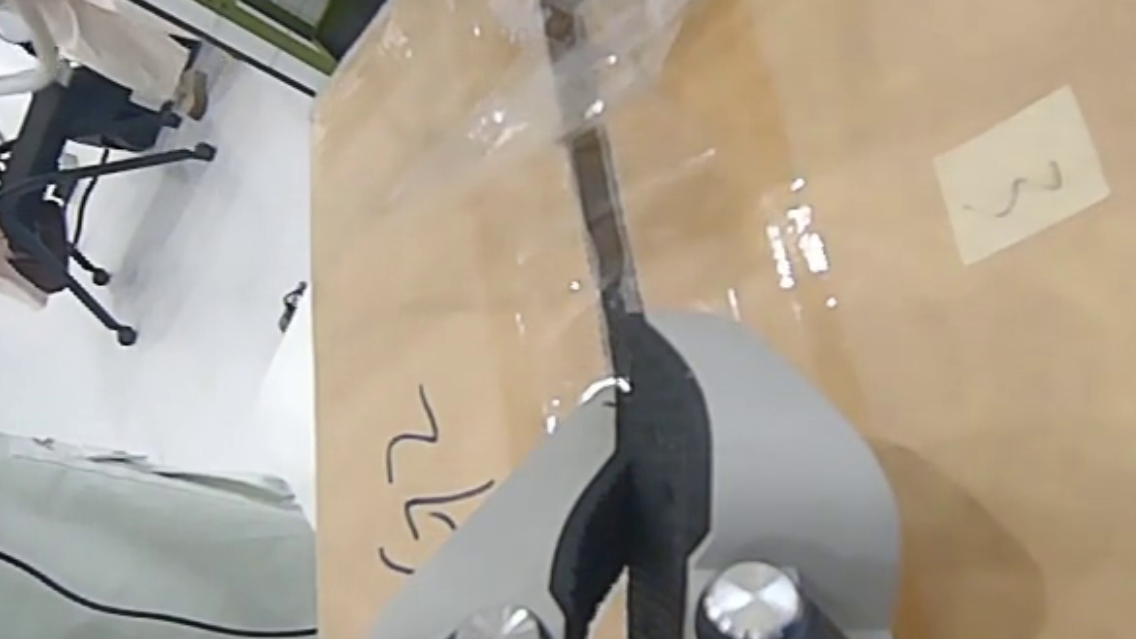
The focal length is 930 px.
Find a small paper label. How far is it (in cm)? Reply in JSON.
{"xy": [1034, 168], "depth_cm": 12.3}
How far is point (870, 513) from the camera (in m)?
0.092
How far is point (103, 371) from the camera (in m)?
2.711
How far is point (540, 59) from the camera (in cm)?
20.6
